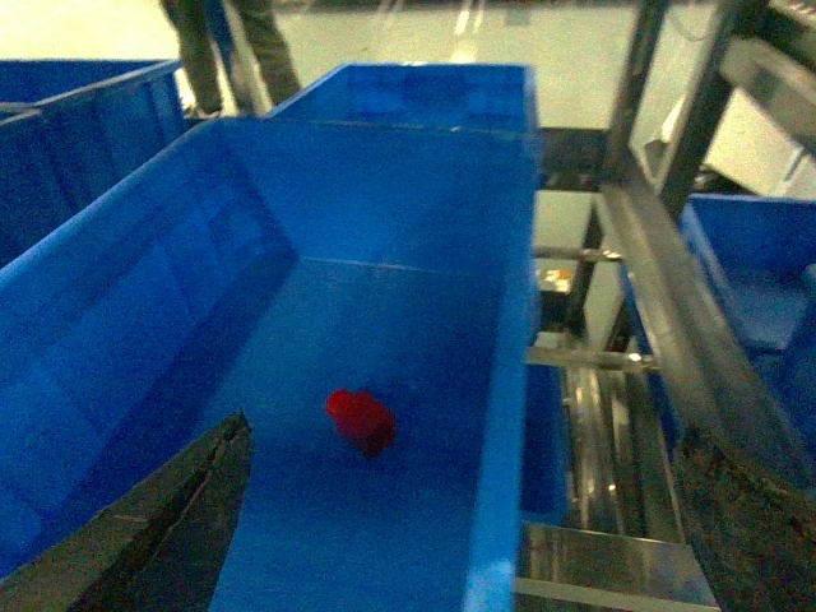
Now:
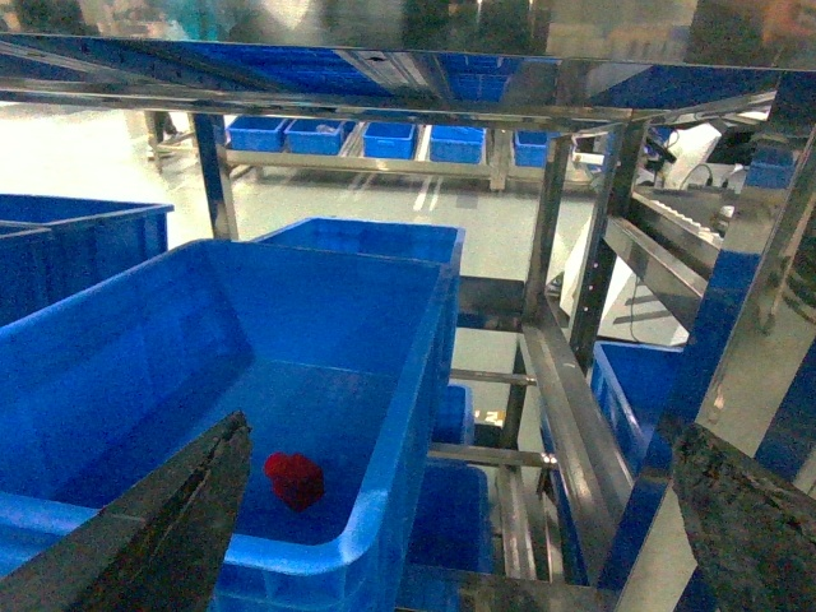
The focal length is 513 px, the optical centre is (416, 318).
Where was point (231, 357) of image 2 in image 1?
[272, 258]
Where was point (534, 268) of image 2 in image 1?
[618, 113]
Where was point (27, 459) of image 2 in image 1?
[60, 423]
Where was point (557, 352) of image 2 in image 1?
[649, 221]
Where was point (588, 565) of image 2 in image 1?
hidden
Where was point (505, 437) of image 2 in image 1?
[573, 308]
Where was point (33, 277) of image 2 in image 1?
[37, 172]
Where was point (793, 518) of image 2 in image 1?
on the gripper
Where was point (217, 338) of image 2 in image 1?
[252, 237]
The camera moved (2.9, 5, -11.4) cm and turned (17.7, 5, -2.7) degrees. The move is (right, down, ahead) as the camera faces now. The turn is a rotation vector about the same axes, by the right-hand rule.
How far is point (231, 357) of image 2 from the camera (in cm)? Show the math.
Same point in image 1: (272, 258)
Lens distortion: small
Without the rotation = (272, 258) rotated by (-17.7, -5, 2.7) degrees = (220, 410)
Disparity in y = 410 - 357 = 53 px
Pixels from centre = 410 - 318 = 92 px
Depth = (focal length * move down - pixels from centre * move ahead) / disparity = (513 * 5 - 92 * (-11.4)) / 53 = (2565 - (-1048.8)) / 53 = 3613.8 / 53 = 68.2 cm
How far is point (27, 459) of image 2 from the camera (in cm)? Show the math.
Same point in image 1: (60, 423)
Lens distortion: small
Without the rotation = (60, 423) rotated by (-17.7, -5, 2.7) degrees = (-71, 598)
Disparity in y = 598 - 459 = 139 px
Pixels from centre = 598 - 318 = 280 px
Depth = (focal length * move down - pixels from centre * move ahead) / disparity = (513 * 5 - 280 * (-11.4)) / 139 = (2565 - (-3192)) / 139 = 5757 / 139 = 41.4 cm
